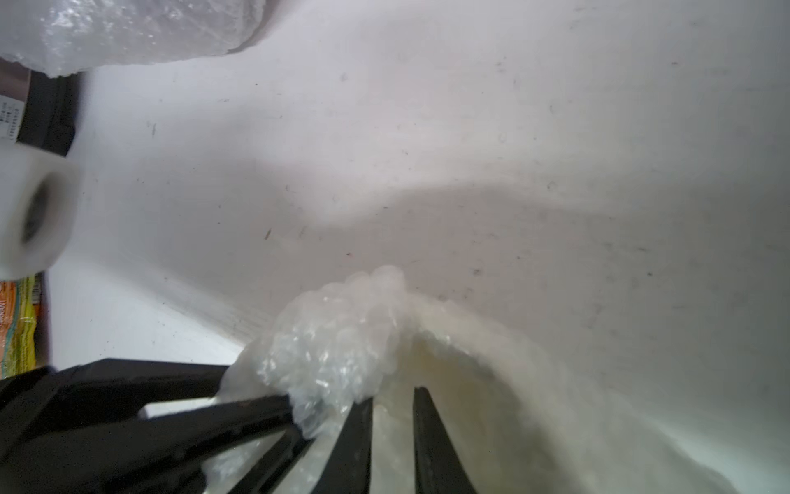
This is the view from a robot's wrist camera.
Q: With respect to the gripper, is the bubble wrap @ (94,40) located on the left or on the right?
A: left
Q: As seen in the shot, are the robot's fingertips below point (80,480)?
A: no
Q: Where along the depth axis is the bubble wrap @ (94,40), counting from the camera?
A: 15.1cm
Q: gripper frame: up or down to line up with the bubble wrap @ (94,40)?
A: up
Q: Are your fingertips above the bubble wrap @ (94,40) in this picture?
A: no
